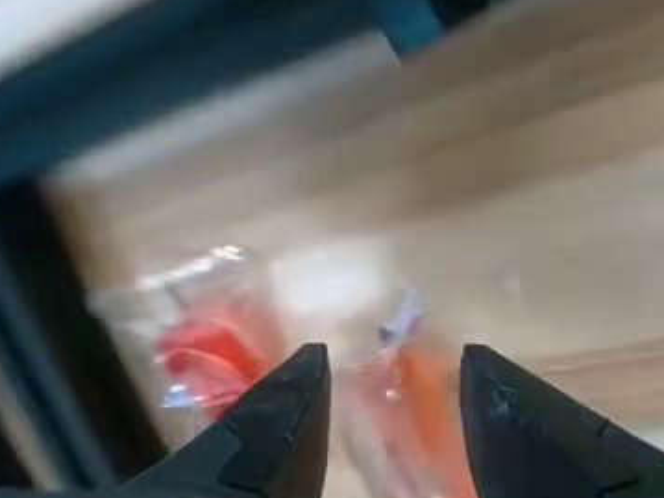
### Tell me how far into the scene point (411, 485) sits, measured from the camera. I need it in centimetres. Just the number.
14.5

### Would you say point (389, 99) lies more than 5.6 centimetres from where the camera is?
Yep

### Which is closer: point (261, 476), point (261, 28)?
point (261, 476)

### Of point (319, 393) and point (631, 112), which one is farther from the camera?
point (631, 112)

